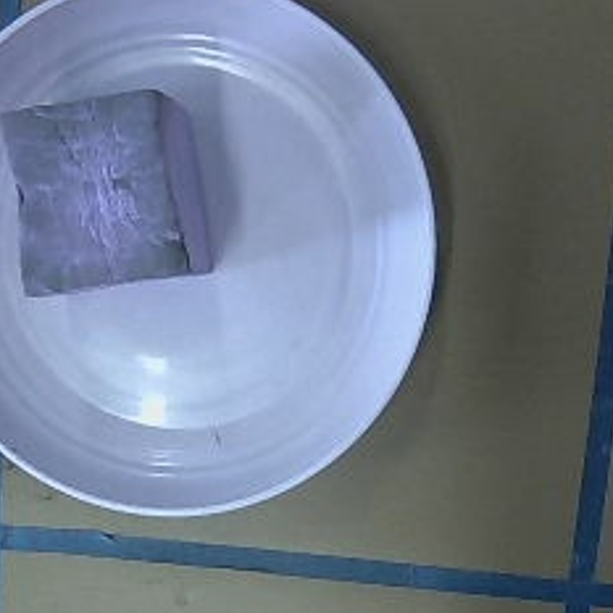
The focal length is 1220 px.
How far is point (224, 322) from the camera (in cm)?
47.5
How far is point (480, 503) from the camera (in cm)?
48.0
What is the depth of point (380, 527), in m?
0.485
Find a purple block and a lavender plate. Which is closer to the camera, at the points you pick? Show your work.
Purple block: pixel (93, 193), depth ≈ 41.4 cm
Lavender plate: pixel (303, 293), depth ≈ 47.0 cm
Compare the depths: 41.4 < 47.0
Closer: purple block
